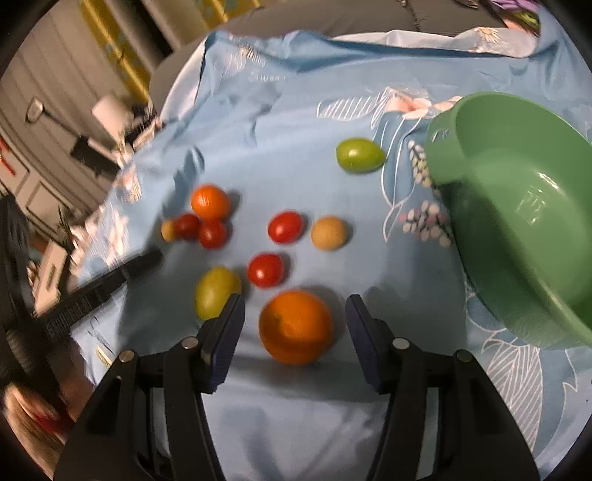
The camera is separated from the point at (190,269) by 20.6 cm.
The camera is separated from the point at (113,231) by 29.9 cm.
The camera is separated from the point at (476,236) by 8.9 cm.
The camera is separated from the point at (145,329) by 18.2 cm.
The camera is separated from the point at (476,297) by 11.0 cm.
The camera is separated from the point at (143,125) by 53.2 cm.
